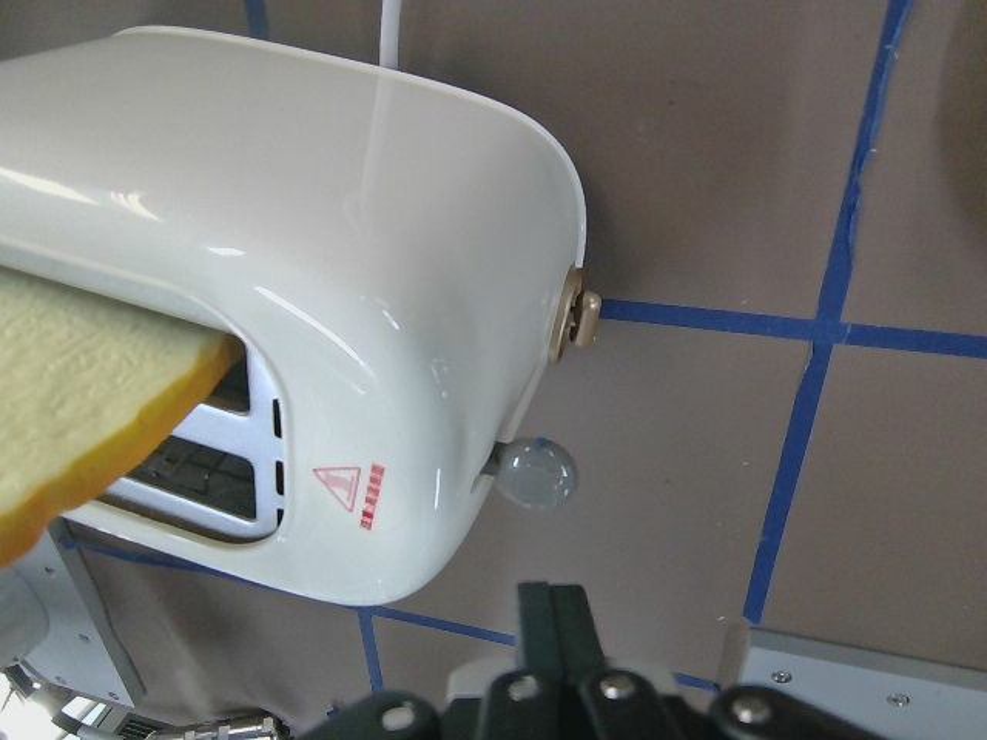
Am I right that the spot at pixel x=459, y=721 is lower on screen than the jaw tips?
yes

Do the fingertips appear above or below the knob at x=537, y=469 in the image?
below

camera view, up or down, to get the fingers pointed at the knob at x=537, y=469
up

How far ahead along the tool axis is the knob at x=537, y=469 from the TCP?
4.1 cm

